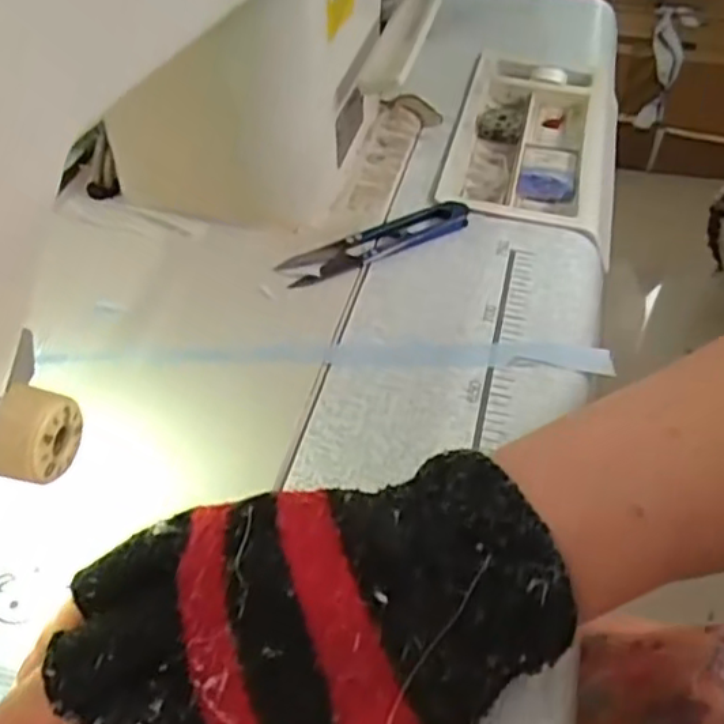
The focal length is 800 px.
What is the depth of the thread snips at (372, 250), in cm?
40.9
